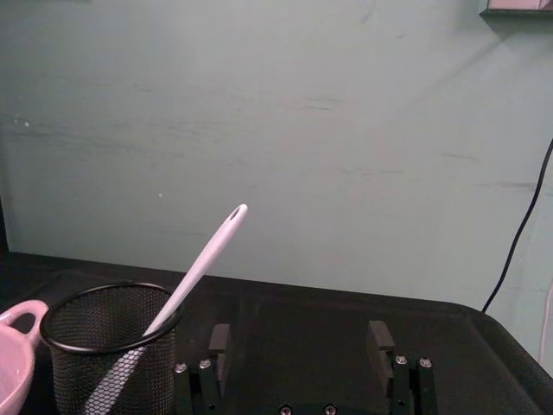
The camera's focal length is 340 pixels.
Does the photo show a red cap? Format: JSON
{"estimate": false}

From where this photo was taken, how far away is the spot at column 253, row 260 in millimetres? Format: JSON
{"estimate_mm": 854}

